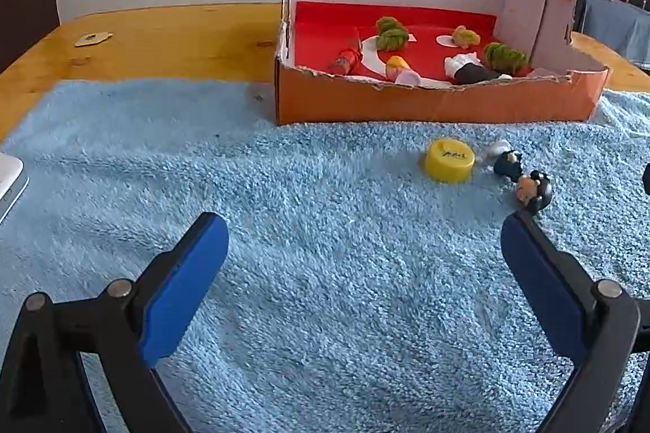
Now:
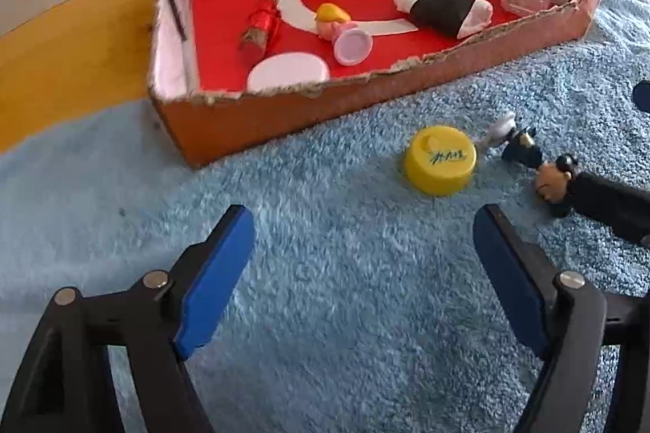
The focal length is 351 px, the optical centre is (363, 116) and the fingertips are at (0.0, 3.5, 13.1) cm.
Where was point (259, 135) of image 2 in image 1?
[333, 114]
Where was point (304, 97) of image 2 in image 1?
[371, 88]
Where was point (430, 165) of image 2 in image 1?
[440, 157]
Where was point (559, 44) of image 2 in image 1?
[566, 121]
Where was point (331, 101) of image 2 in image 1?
[386, 102]
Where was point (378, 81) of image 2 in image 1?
[417, 93]
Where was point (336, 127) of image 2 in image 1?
[384, 125]
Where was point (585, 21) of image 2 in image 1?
[590, 106]
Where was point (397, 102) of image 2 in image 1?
[429, 123]
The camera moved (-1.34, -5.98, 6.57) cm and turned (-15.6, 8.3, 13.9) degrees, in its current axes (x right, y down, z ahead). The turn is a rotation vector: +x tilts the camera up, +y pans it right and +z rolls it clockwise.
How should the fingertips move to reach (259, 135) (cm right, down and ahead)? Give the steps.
In image 1: (333, 114)
Lens distortion: small
Without the rotation = (333, 114) rotated by (15.6, -8.3, -13.9) degrees = (267, 30)
Shift in y = 30 - 135 = -105 px
Pixels from centre = 30 - 116 = -86 px
Depth = (focal length * move down - pixels from centre * move ahead) / shift = (351 * (-5.98) - (-86) * 6.57) / (-105) = (-2098.98 - (-565.02)) / (-105) = -1533.96 / (-105) = 14.6 cm
Right of the camera = (x - centre x) * depth / focal length = (259 - 363) * 14.6 / 351 = -4.3 cm
Down from the camera = (y - centre y) * depth / focal length = (135 - 116) * 14.6 / 351 = 0.8 cm
From the fingertips = (right, down, depth) - fingertips = (-4.3, 0.8, 14.6) - (0.0, 3.5, 13.1) = (-4.3, -2.7, 1.5) cm
Between the fingers? no
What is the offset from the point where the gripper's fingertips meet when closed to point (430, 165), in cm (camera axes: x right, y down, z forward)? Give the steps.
In image 1: (440, 157)
Lens distortion: small
Without the rotation = (440, 157) rotated by (15.6, -8.3, -13.9) degrees = (385, 48)
Shift in y = 48 - 165 = -117 px
Pixels from centre = 48 - 116 = -68 px
Depth = (focal length * move down - pixels from centre * move ahead) / shift = (351 * (-5.98) - (-68) * 6.57) / (-117) = (-2098.98 - (-446.76)) / (-117) = -1652.22 / (-117) = 14.1 cm
Right of the camera = (x - centre x) * depth / focal length = (430 - 363) * 14.1 / 351 = 2.7 cm
Down from the camera = (y - centre y) * depth / focal length = (165 - 116) * 14.1 / 351 = 2.0 cm
From the fingertips = (right, down, depth) - fingertips = (2.7, 2.0, 14.1) - (0.0, 3.5, 13.1) = (2.7, -1.5, 1.0) cm
Between the fingers? maybe
